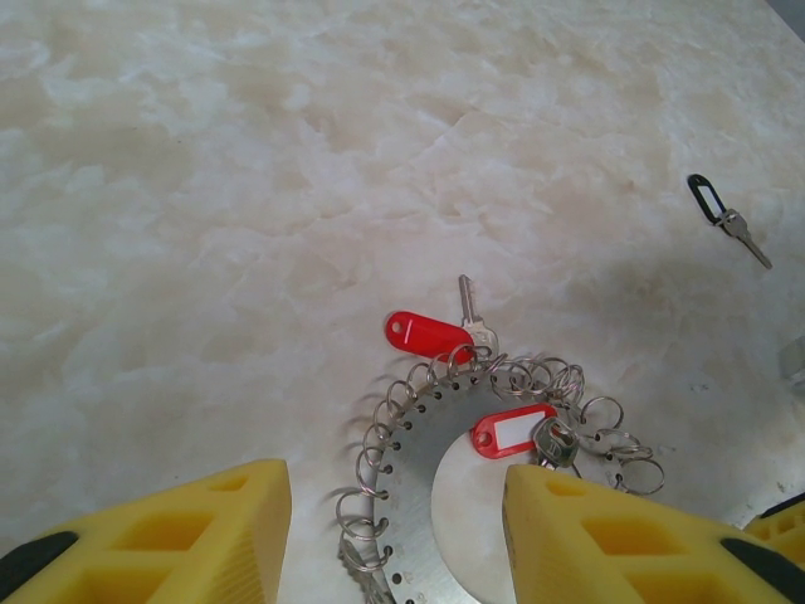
Prompt: Hey, the gripper's getting a bit close to the small black clip at [697, 181] — which way should it scoot sideways to line up?
Response: right

Prompt: In image coordinates, is the end effector's position right of the red tag at [501, 434]?
Response: No.

Prompt: If the gripper were moved 0.095 m forward, would its fingertips stop short of the red tag at [501, 434]?
Response: Yes.

